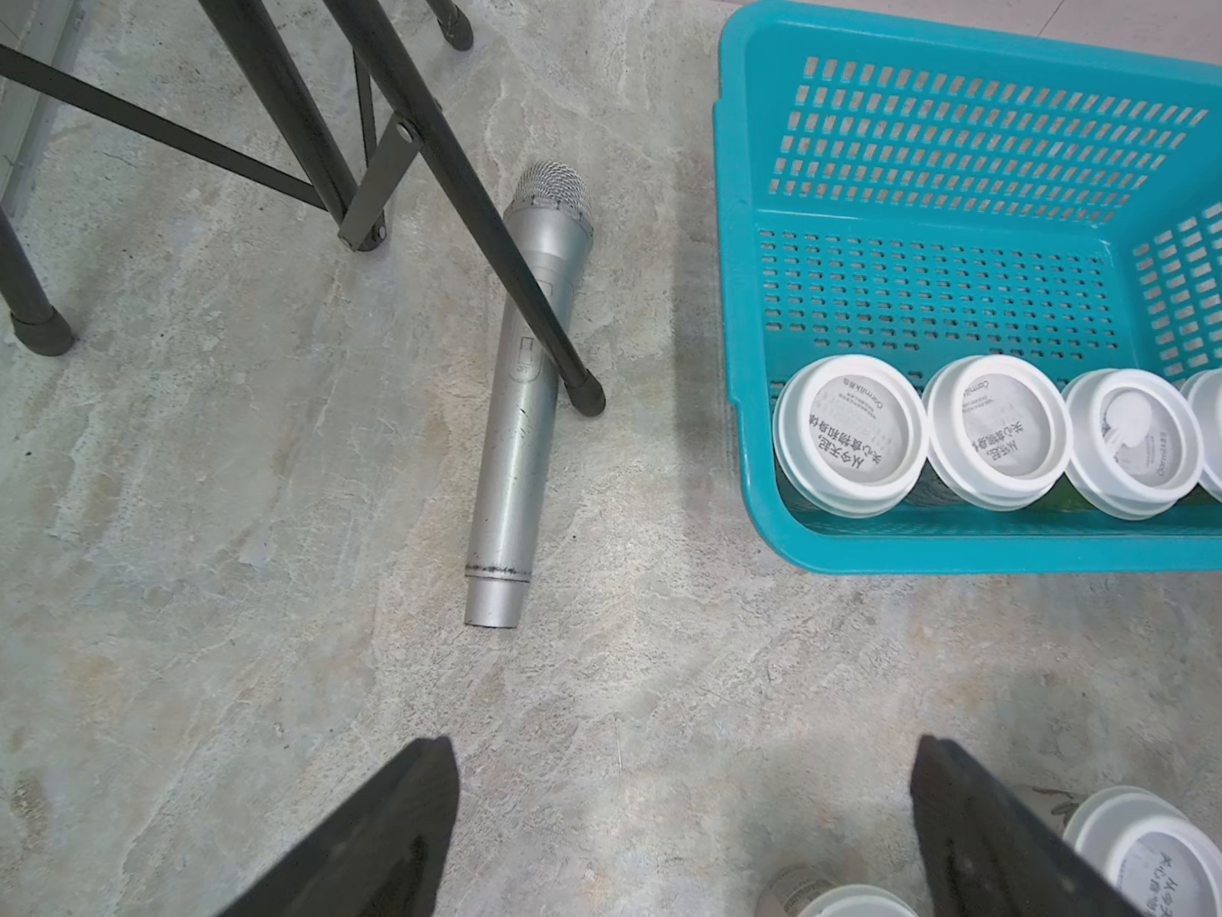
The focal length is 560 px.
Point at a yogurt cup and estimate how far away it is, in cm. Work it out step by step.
Location: (851, 417)
Edges: (850, 355), (850, 517)
Size in pixels = 517 - 355 = 162 px
True size ≈ 7.0 cm
Depth = focal length * true size / size in pixels = 560 * 7.0 / 162 = 24.2 cm
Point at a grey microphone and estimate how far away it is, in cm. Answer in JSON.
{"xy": [545, 219], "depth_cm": 29.2}
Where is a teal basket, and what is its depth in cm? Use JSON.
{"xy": [1062, 205], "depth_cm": 38.1}
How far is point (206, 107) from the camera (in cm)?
32.9
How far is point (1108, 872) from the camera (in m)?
0.224
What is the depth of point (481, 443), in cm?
30.0
